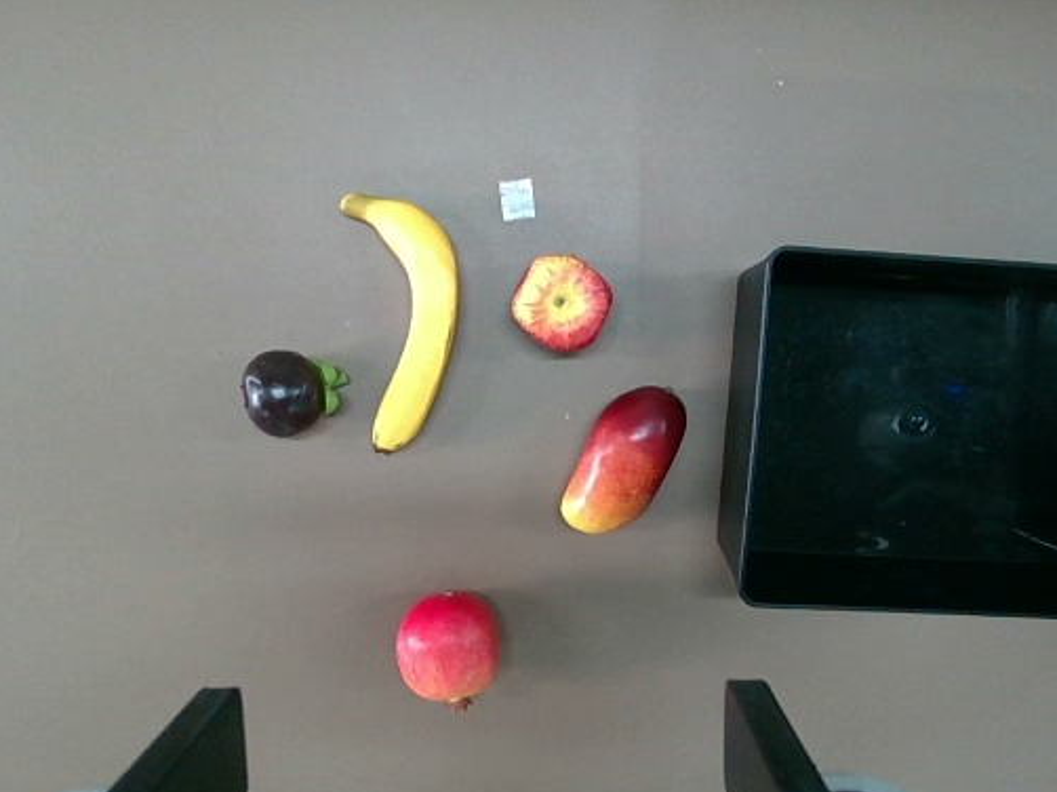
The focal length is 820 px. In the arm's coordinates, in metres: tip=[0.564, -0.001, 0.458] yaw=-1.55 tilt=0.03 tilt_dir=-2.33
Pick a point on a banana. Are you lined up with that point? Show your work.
Banana: pixel (415, 314)
Going straight down, the gripper lands at: (514, 408)
Gap right in the image ≈ -0.068 m
Gap up in the image ≈ 0.073 m
Image right, in the arm's axes = (cos(yaw), sin(yaw)) = (cos(-1.55), sin(-1.55)) = (0.021, -1.000)
Image up, in the arm's axes = (-sin(yaw), cos(yaw)) = (1.000, 0.021)
Move = gap right · image right + gap up · image up = -0.068 · (0.021, -1.000) + 0.073 · (1.000, 0.021) = (0.072, 0.070) m
Target = tip + move = (0.564, -0.001) + (0.072, 0.070) = (0.636, 0.069) m
Length of the move = √(0.072² + 0.070²) = 0.100 m
Lined up (within 0.02 m)? 0.100 ≥ 0.02, so no
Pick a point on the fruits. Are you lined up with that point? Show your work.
Fruits: pixel (447, 647)
Going straight down, the gripper lands at: (514, 408)
Gap right in the image ≈ -0.051 m
Gap up in the image ≈ -0.163 m
Image right, in the arm's axes = (cos(yaw), sin(yaw)) = (cos(-1.55), sin(-1.55)) = (0.021, -1.000)
Image up, in the arm's axes = (-sin(yaw), cos(yaw)) = (1.000, 0.021)
Move = gap right · image right + gap up · image up = -0.051 · (0.021, -1.000) + (-0.163) · (1.000, 0.021) = (-0.164, 0.048) m
Target = tip + move = (0.564, -0.001) + (-0.164, 0.048) = (0.400, 0.047) m
Length of the move = √((-0.164)² + 0.048²) = 0.171 m
Lined up (within 0.02 m)? 0.171 ≥ 0.02, so no
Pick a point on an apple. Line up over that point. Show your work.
Apple: pixel (559, 302)
Going straight down, the gripper lands at: (514, 408)
Gap right in the image ≈ 0.033 m
Gap up in the image ≈ 0.080 m
Image right, in the arm's axes = (cos(yaw), sin(yaw)) = (cos(-1.55), sin(-1.55)) = (0.021, -1.000)
Image up, in the arm's axes = (-sin(yaw), cos(yaw)) = (1.000, 0.021)
Move = gap right · image right + gap up · image up = 0.033 · (0.021, -1.000) + 0.080 · (1.000, 0.021) = (0.081, -0.031) m
Target = tip + move = (0.564, -0.001) + (0.081, -0.031) = (0.645, -0.032) m
Length of the move = √(0.081² + (-0.031)²) = 0.087 m
Lined up before moving (within 0.02 m)? 0.087 ≥ 0.02, so no
